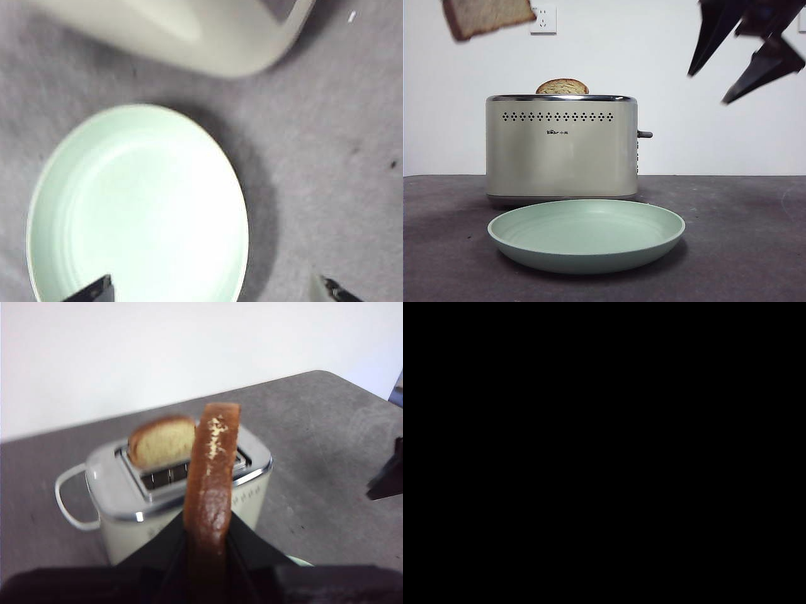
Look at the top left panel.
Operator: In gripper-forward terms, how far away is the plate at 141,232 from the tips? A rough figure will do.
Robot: approximately 20 cm
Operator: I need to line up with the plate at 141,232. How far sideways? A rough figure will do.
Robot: left 6 cm
